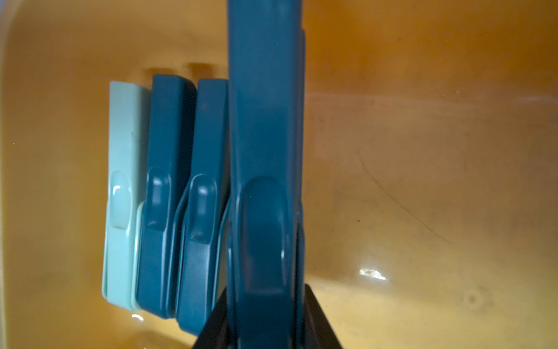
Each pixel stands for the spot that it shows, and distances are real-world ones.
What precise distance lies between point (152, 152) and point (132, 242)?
0.057 meters

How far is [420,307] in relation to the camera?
0.420ft

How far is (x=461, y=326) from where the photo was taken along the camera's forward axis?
0.124m

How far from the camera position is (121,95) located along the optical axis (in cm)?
12.0

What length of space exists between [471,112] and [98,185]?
23.0 centimetres

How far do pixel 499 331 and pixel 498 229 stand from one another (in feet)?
0.177

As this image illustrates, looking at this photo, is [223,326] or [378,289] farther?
[378,289]

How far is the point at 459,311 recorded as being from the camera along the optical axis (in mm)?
124

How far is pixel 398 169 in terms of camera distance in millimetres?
125

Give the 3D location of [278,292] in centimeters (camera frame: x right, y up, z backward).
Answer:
(0.0, -3.8, -7.3)

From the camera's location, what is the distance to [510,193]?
11.6 cm

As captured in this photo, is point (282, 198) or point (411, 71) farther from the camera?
point (411, 71)

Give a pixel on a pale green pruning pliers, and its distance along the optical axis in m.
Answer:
[122, 200], 0.129 m

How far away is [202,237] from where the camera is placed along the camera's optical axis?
0.391 feet

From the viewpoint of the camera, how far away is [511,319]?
0.119 metres

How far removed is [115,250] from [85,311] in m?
0.053

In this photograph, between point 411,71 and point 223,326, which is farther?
point 411,71

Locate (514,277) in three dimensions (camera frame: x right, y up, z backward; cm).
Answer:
(12.7, -5.2, -11.8)
